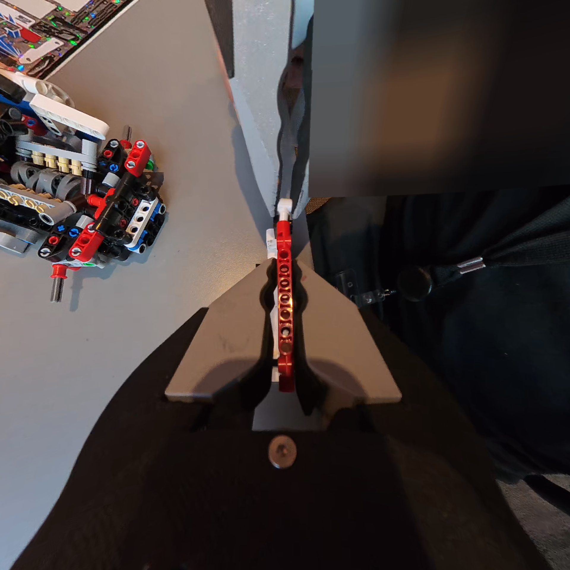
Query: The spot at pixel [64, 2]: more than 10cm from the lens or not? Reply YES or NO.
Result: YES.
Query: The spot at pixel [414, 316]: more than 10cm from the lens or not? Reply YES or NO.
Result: YES.
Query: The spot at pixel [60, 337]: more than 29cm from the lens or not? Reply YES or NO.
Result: NO.
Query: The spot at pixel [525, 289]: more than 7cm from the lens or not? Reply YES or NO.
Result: YES.
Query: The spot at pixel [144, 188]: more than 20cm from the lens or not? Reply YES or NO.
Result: NO.
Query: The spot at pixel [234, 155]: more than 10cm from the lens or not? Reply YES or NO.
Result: YES.
